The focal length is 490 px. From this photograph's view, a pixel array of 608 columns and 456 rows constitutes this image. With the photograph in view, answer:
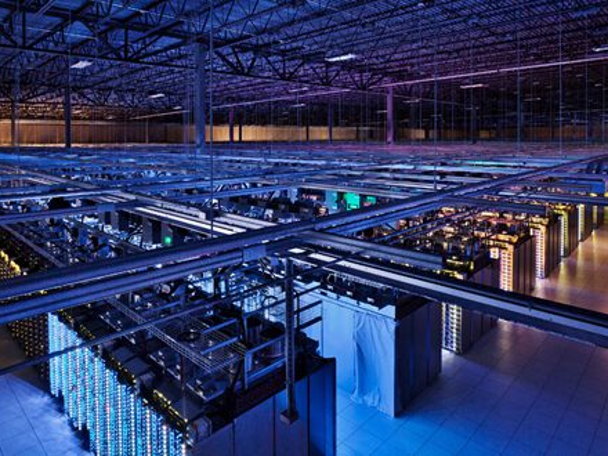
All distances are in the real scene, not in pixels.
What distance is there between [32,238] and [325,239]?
673cm

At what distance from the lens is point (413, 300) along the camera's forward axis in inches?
274

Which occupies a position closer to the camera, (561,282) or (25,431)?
(25,431)

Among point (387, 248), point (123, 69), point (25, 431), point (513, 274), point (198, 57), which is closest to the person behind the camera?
point (387, 248)

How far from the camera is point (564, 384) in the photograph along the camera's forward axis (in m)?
7.13

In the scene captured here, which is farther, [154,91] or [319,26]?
[154,91]

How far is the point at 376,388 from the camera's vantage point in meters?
6.77

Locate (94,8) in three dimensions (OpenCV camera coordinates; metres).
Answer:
(-4.35, -4.55, 10.18)

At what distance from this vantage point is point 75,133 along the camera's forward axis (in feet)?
115

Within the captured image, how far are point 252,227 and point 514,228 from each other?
9.22 metres

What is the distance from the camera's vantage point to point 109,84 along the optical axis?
22835 millimetres

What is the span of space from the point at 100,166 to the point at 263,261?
4.31 metres

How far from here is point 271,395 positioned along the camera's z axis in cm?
403

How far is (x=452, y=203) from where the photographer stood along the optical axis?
11.3 ft

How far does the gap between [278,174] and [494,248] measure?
645cm

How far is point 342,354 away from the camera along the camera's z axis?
288 inches

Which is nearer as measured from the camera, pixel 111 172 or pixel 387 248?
pixel 387 248

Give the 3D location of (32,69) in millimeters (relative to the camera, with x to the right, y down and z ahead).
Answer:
(-9523, -5555, 17233)

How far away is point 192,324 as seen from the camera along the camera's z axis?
169 inches

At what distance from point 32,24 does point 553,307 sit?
1271 cm

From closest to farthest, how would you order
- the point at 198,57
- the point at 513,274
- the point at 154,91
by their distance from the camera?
the point at 513,274
the point at 198,57
the point at 154,91

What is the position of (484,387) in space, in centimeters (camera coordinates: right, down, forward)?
(267, 236, 713)

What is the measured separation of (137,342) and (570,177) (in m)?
4.65
